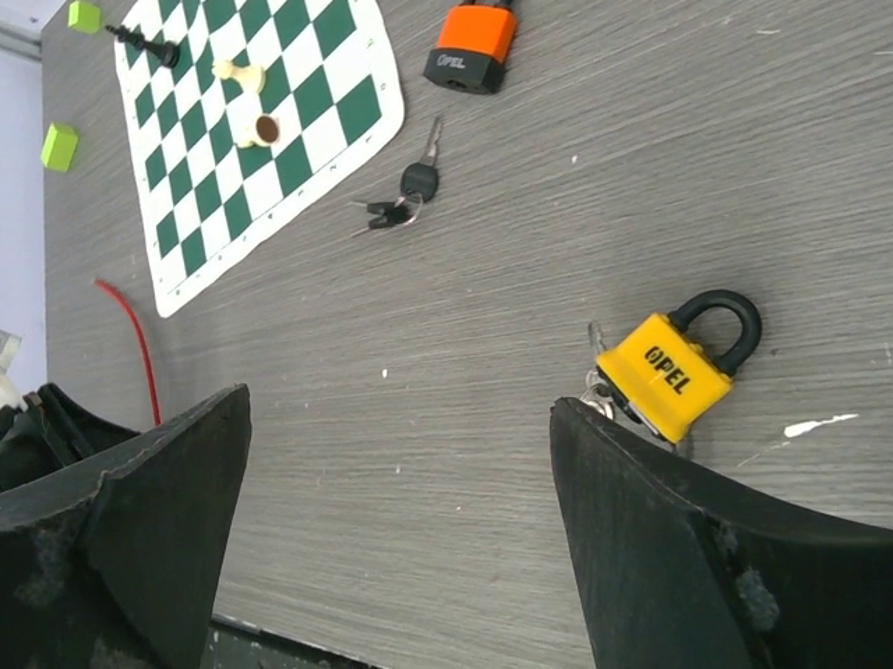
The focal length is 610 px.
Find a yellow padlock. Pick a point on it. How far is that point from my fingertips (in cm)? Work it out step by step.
Where the fingertips would meet: at (394, 404), depth: about 14.9 cm
Yellow padlock: at (660, 370), depth: about 25.5 cm
Forward = object depth - fingertip depth = 25.5 - 14.9 = 10.6 cm
Right of the fingertips: about 11.1 cm
Down from the fingertips: about -0.3 cm
Straight-line distance = sqrt(forward^2 + right^2 + down^2) = sqrt(10.6^2 + 11.1^2 + (-0.3)^2) = 15.4 cm
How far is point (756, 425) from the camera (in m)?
0.256
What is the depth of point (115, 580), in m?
0.083
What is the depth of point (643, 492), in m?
0.090
